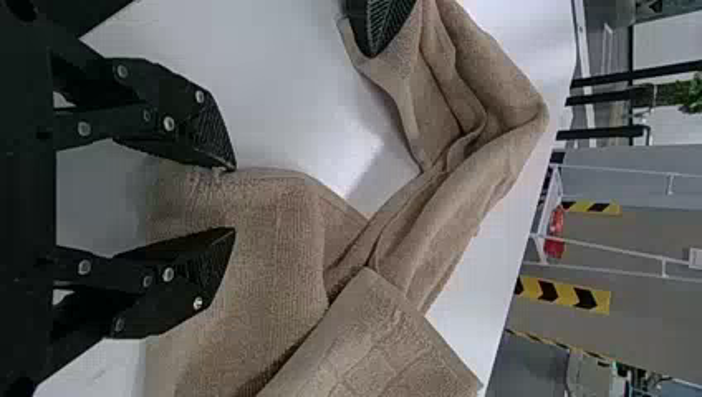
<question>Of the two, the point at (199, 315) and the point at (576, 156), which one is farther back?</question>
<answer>point at (576, 156)</answer>
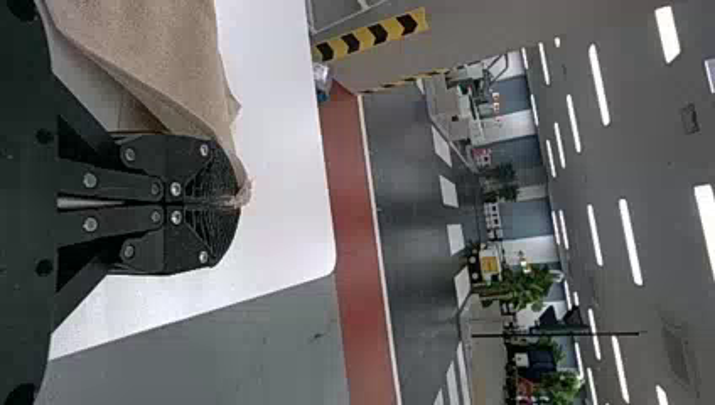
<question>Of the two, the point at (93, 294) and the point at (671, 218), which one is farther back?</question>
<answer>point at (671, 218)</answer>
